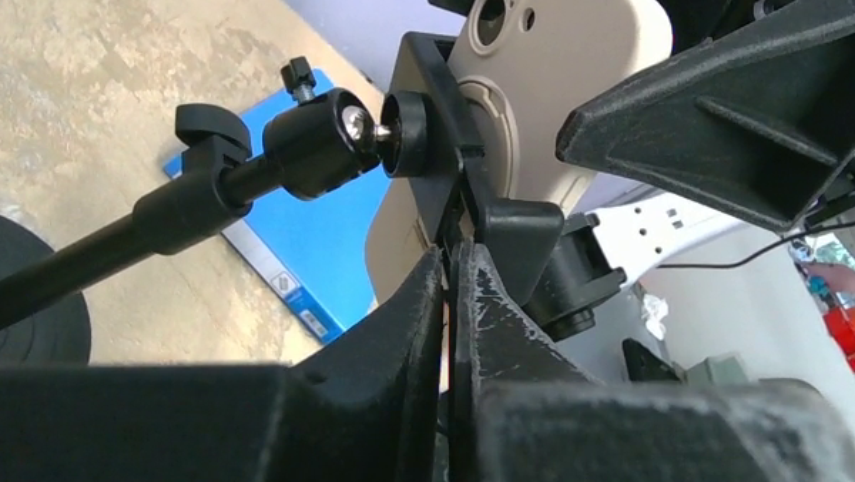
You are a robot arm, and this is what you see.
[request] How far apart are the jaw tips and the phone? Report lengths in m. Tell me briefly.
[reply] The distance separating the phone from the fingertips is 0.065 m.
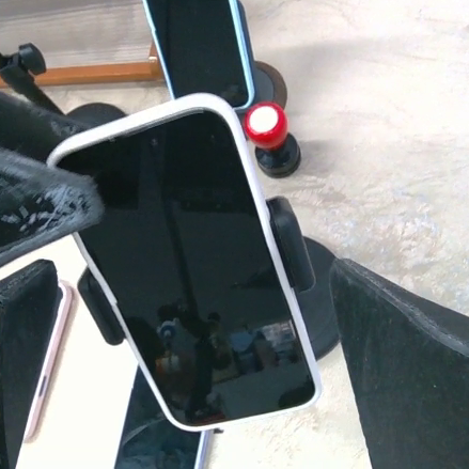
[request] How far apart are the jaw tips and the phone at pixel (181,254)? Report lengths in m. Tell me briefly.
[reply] The distance separating the phone at pixel (181,254) from the fingertips is 0.036 m.
